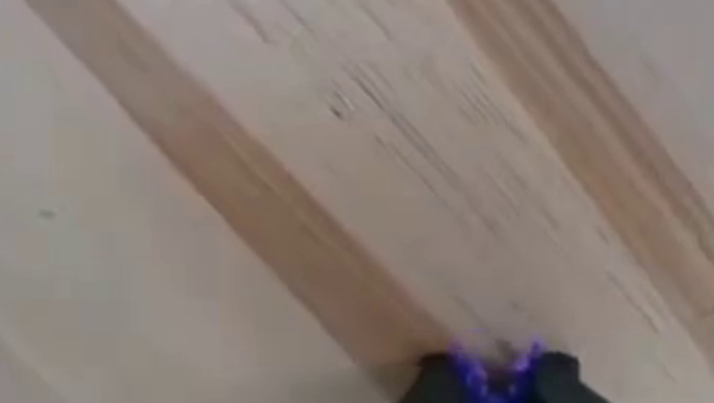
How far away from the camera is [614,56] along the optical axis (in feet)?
0.255

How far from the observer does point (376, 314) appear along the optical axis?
0.093 metres

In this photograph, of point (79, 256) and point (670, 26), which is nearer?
point (670, 26)

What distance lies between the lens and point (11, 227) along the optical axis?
3.83 inches

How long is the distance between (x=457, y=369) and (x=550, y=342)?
0.013 m

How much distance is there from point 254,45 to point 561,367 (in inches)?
2.27

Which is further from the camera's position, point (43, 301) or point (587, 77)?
point (43, 301)

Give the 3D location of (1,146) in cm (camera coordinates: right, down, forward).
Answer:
(-4.4, -0.7, 9.4)

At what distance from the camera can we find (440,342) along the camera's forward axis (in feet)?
0.306

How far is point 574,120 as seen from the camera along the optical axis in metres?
0.081

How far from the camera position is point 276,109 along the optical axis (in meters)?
0.086

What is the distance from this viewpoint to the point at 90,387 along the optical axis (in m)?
0.104

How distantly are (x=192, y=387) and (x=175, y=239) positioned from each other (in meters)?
0.023

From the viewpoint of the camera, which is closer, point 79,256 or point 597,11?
point 597,11

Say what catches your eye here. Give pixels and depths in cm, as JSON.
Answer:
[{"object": "purple spider", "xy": [491, 401], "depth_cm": 9.3}]

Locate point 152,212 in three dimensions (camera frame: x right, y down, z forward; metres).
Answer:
(-0.026, 0.002, 0.093)

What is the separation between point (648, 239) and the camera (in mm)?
84

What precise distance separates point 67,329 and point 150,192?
26mm
